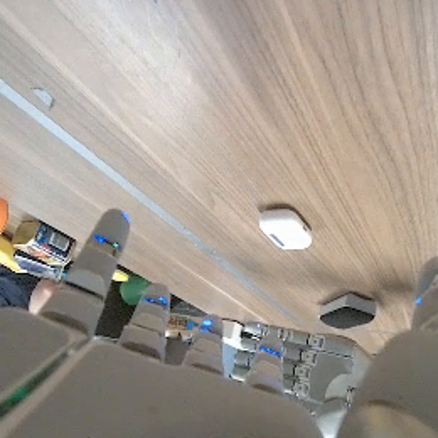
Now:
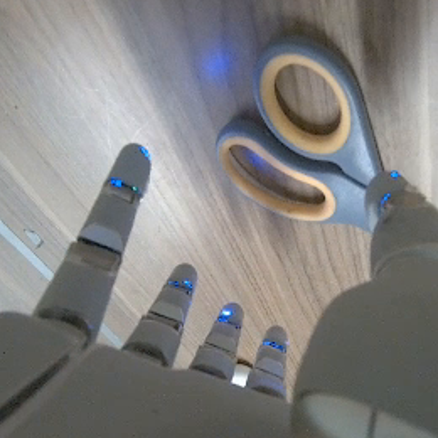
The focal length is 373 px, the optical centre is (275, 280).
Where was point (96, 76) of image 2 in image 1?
out of view
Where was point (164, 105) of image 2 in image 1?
out of view
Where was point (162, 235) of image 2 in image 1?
[184, 62]
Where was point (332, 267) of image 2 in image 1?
[390, 65]
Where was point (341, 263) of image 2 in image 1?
[401, 58]
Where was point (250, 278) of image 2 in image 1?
[290, 102]
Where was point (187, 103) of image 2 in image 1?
out of view
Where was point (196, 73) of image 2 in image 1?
out of view
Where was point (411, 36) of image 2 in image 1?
out of view
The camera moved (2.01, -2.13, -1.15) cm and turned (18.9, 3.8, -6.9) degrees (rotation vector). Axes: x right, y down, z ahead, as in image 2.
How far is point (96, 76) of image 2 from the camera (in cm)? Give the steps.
Same point in image 1: out of view, so can't triangulate
Depth by eye ≈ 19.7 cm
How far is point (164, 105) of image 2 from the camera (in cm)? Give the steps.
Same point in image 1: out of view, so can't triangulate
Depth by eye ≈ 19.7 cm
